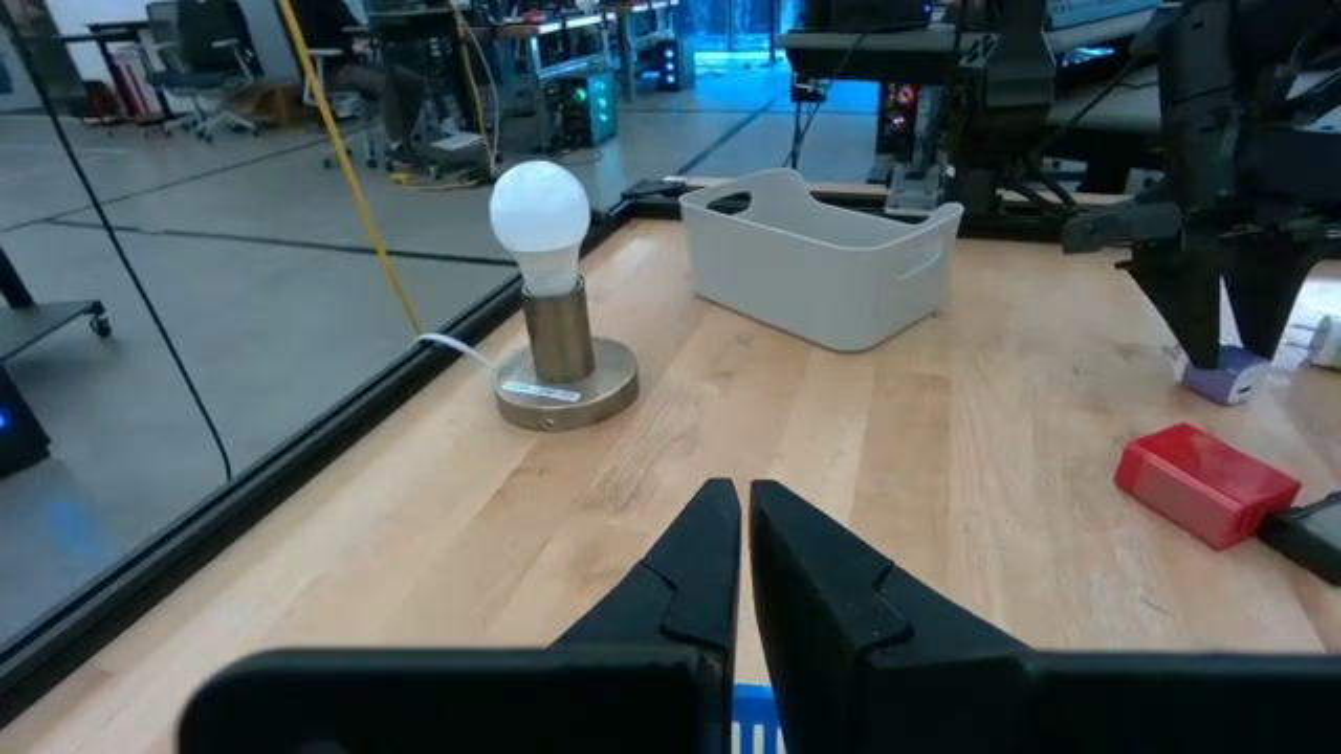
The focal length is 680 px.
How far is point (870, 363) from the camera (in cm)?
48.6
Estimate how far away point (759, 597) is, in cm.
9.5
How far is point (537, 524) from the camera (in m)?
0.362
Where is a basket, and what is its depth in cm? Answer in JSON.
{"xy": [830, 271], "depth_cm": 47.0}
